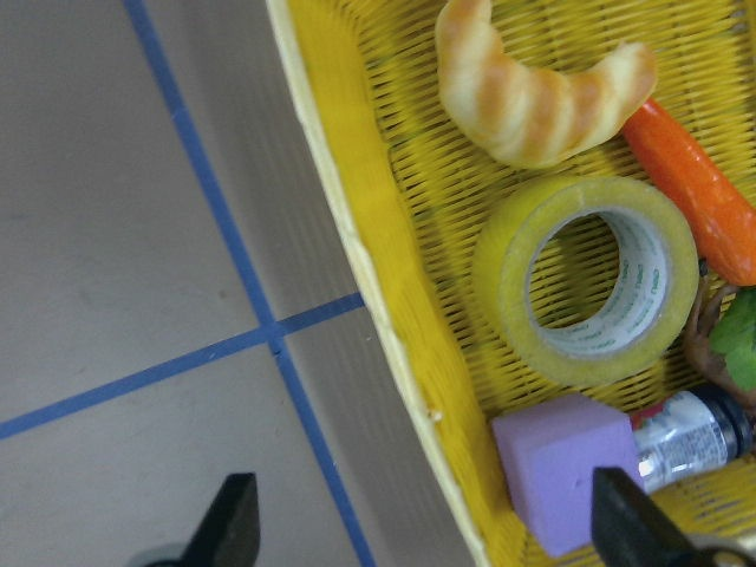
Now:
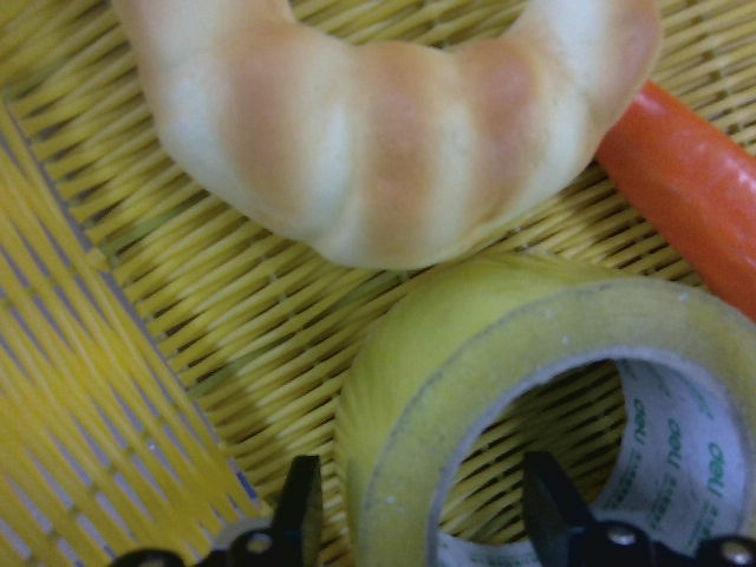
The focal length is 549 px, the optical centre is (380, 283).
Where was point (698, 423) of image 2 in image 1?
[650, 260]
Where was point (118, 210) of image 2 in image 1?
[399, 126]
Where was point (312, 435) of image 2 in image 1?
[462, 251]
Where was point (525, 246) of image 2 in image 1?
[581, 173]
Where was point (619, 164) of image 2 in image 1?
[632, 134]
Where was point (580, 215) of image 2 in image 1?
[611, 162]
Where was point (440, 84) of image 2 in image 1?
[562, 89]
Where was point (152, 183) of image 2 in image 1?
[417, 116]
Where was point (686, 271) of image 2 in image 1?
hidden
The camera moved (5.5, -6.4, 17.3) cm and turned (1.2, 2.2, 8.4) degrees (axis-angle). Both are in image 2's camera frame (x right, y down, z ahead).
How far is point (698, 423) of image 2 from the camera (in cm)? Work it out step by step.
In image 1: (650, 260)
Lens distortion: small
Corrected for the turn = (650, 260) rotated by (-1.2, -2.2, -8.4) degrees = (619, 235)
Parallax in y = 235 - 423 = -188 px
Pixels from centre = 235 - 283 = -48 px
Depth = (focal length * move down - pixels from centre * move ahead) / parallax = (549 * (-6.4) - (-48) * 17.3) / (-188) = (-3513.6 - (-830.4)) / (-188) = -2683.2 / (-188) = 14.3 cm
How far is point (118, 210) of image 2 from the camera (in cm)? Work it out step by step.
In image 1: (399, 126)
Lens distortion: small
Corrected for the turn = (399, 126) rotated by (-1.2, -2.2, -8.4) degrees = (356, 139)
Parallax in x = 356 - 118 = 238 px
Pixels from centre = 356 - 380 = -24 px
Depth = (focal length * move right - pixels from centre * move ahead) / parallax = (549 * 5.5 - (-24) * 17.3) / 238 = (3019.5 - (-415.2)) / 238 = 3434.7 / 238 = 14.4 cm
